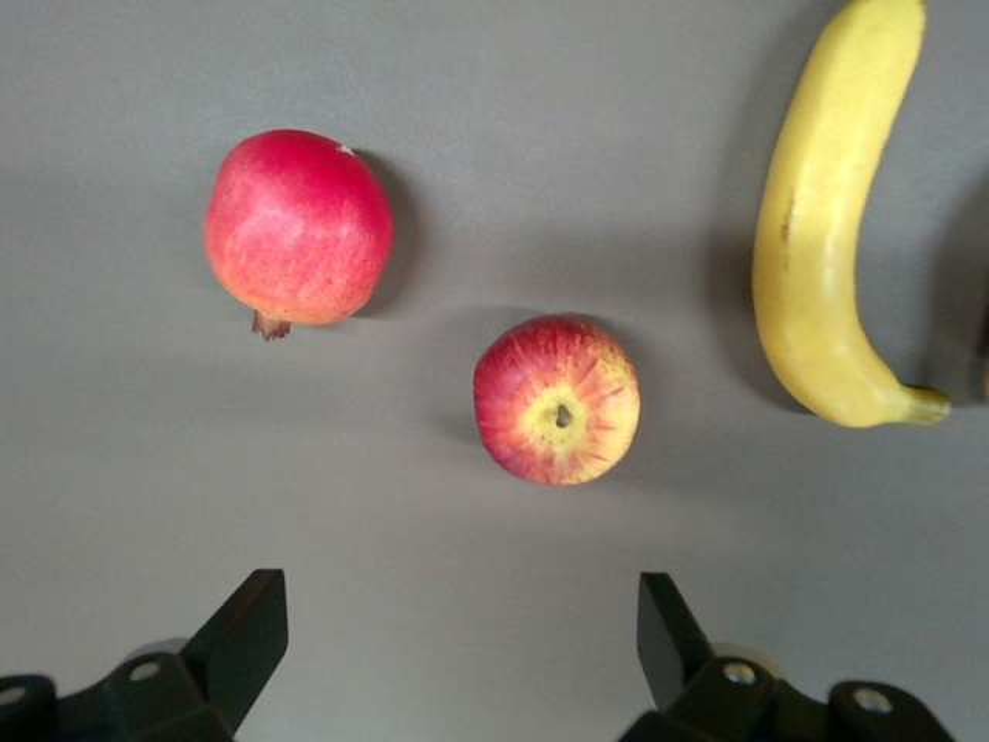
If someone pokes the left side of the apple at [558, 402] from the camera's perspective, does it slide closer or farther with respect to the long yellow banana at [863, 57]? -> closer
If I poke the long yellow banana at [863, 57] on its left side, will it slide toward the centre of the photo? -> no
